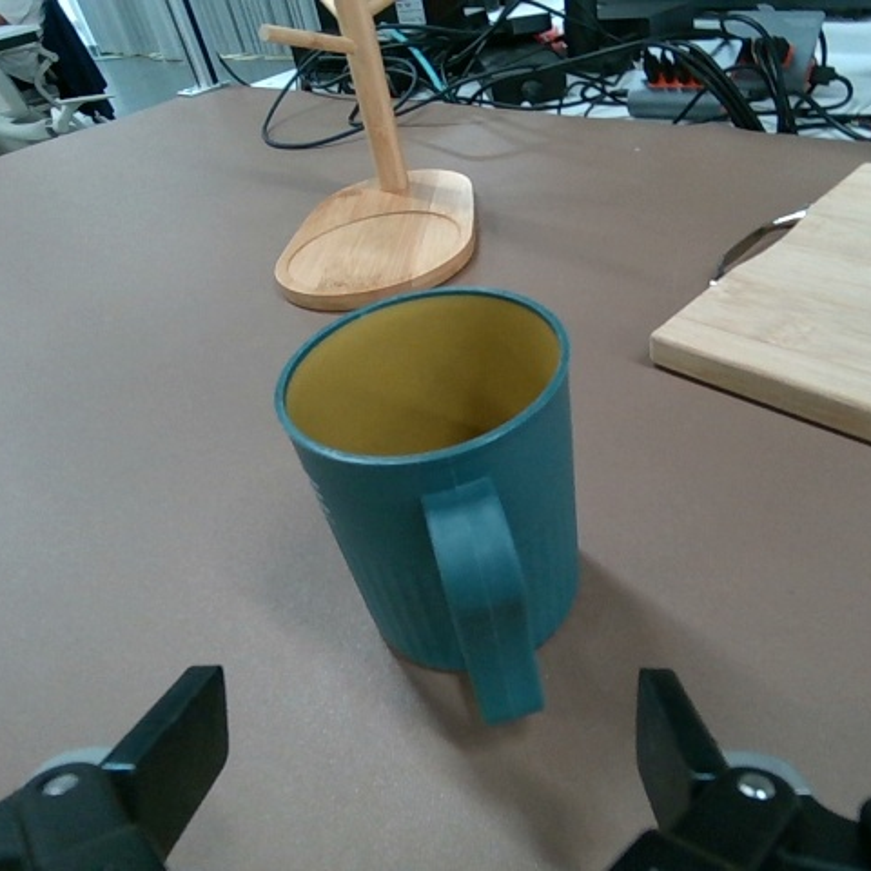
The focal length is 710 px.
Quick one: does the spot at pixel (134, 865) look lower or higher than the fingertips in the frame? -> lower
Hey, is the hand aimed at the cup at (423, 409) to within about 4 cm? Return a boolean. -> false
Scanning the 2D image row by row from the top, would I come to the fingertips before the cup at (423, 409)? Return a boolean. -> false
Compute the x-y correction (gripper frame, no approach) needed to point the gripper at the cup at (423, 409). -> 0.8 cm left / 6.7 cm up
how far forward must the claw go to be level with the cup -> approximately 8.9 cm
